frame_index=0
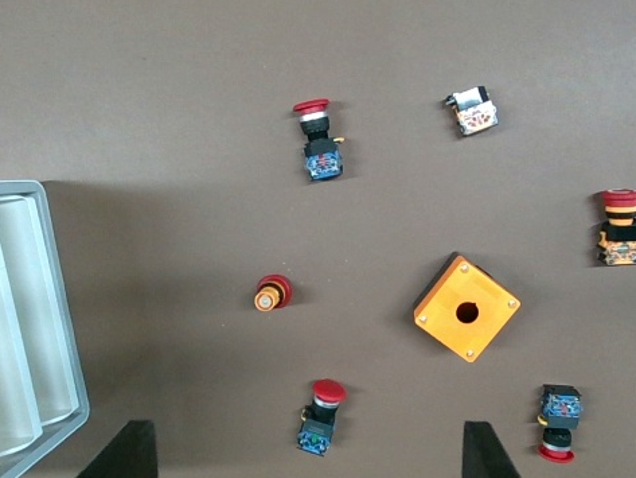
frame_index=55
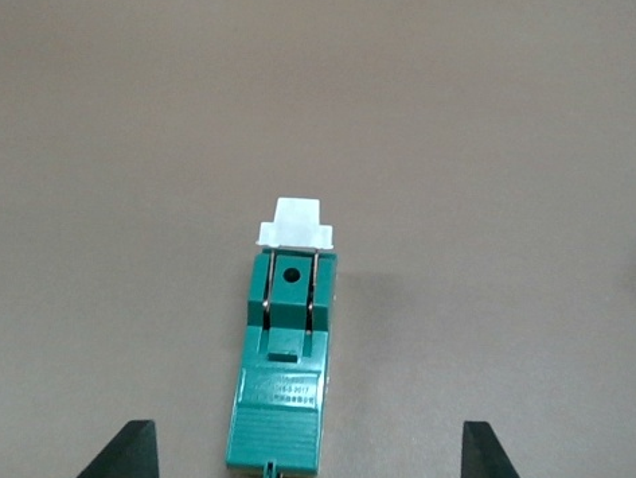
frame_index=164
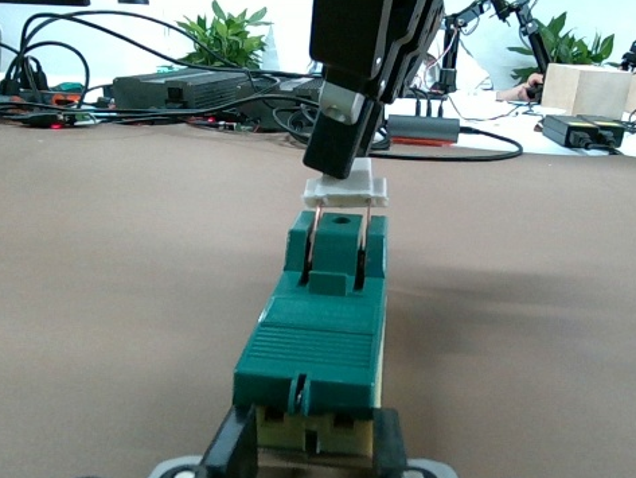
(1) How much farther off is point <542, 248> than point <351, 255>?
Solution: It's 12.3 cm farther away.
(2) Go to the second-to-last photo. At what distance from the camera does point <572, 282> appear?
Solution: I'd say 31.5 cm.
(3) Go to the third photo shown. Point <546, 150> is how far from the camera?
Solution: 66.8 cm, roughly.
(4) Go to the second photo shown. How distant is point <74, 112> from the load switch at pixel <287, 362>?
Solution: The distance is about 25.8 cm.
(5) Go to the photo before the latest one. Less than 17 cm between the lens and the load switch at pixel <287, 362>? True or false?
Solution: False.
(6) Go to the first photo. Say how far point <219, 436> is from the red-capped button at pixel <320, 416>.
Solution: Close to 13.3 cm.
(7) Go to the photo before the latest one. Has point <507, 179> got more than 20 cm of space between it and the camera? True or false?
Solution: True.
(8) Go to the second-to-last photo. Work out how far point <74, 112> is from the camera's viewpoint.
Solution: The depth is 39.1 cm.
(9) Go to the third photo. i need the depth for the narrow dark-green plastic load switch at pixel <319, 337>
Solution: It's 17.2 cm away.
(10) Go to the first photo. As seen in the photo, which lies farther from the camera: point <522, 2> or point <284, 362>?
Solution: Point <284, 362> is more distant.
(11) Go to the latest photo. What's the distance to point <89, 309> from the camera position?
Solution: Its depth is about 25.1 cm.
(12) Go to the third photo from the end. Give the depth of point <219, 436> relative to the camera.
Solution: Close to 61.4 cm.
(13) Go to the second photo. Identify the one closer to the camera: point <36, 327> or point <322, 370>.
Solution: Point <322, 370>, by the look of it.
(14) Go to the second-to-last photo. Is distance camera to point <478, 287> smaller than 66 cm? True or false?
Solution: True.
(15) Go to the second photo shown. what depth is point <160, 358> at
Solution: I'd estimate 29.2 cm.
